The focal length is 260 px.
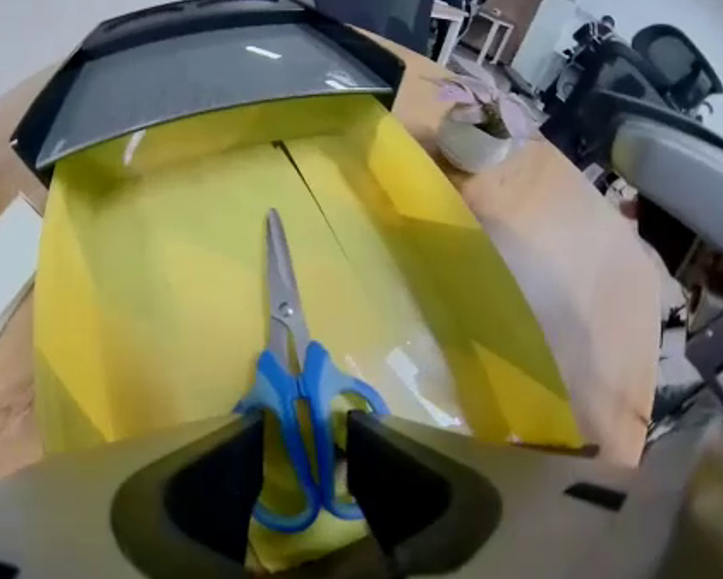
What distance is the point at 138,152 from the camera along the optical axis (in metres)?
0.105

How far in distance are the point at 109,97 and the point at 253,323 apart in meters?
0.155

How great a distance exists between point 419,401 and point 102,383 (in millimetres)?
150

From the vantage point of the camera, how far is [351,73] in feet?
0.421

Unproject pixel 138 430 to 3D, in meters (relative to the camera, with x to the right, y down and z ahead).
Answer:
(-0.094, 0.064, 0.079)

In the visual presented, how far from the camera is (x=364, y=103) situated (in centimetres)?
14.1

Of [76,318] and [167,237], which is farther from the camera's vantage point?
[167,237]

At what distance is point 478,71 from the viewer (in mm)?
157

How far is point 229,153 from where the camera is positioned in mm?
148

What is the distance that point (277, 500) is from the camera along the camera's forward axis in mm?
89

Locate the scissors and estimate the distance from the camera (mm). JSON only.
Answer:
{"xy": [282, 303], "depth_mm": 117}

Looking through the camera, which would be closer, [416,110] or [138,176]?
[138,176]

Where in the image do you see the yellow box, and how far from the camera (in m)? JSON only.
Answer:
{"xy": [145, 282], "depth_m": 0.103}

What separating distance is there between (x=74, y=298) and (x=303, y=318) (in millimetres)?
109

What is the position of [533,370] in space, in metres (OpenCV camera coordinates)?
(0.082, 0.037, 0.114)

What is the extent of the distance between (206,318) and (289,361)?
0.148ft

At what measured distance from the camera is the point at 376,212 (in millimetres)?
161

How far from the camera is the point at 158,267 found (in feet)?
0.355

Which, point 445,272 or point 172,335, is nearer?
point 172,335
